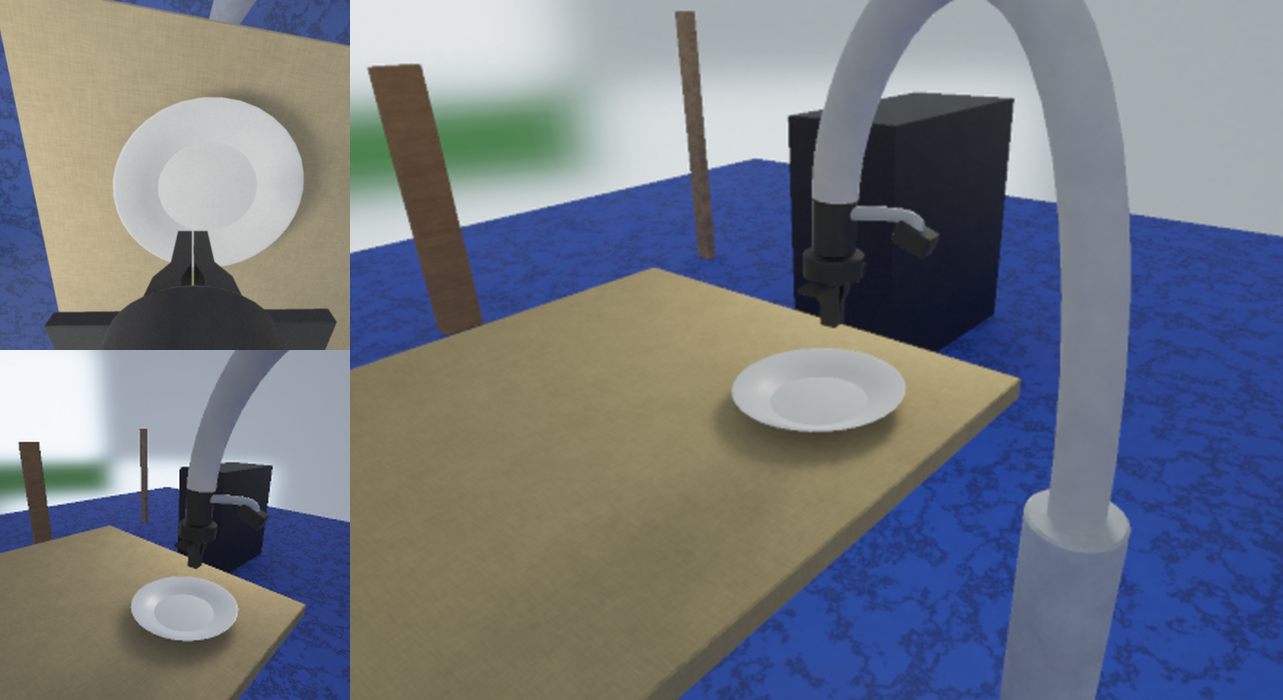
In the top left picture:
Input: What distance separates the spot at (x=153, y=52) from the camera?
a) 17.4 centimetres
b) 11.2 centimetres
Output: a) 17.4 centimetres
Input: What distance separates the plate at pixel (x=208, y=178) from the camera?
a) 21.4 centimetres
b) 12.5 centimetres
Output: a) 21.4 centimetres
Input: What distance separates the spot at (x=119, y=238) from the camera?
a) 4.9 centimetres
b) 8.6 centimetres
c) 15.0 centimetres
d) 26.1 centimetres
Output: d) 26.1 centimetres
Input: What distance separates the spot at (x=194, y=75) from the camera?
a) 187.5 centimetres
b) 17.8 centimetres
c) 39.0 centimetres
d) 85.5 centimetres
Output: b) 17.8 centimetres
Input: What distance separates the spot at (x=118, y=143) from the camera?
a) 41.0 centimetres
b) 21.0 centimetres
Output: b) 21.0 centimetres
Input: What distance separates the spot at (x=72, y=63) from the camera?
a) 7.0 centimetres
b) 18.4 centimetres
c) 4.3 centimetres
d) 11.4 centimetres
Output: b) 18.4 centimetres
